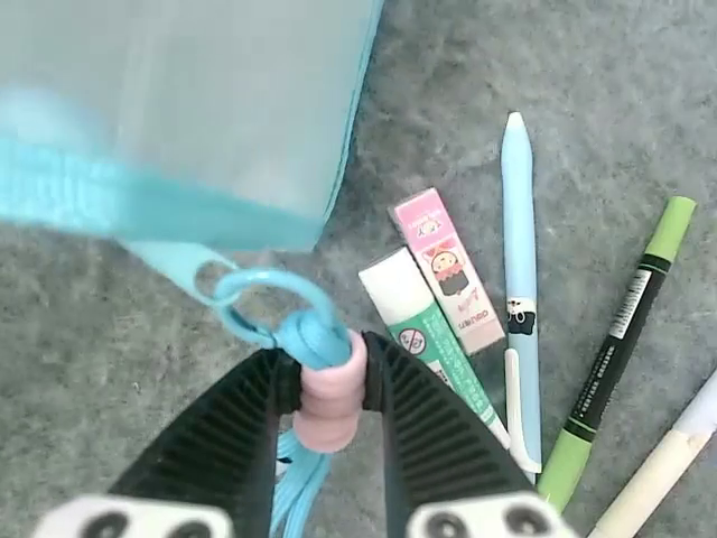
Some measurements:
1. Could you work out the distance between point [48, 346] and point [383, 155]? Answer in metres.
0.137
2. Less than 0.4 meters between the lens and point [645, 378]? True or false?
True.
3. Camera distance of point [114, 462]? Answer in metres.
0.180
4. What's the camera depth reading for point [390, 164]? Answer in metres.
0.187
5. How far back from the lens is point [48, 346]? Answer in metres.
0.177
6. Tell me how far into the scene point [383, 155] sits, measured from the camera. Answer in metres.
0.187
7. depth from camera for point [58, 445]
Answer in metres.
0.178
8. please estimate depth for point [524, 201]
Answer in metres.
0.190
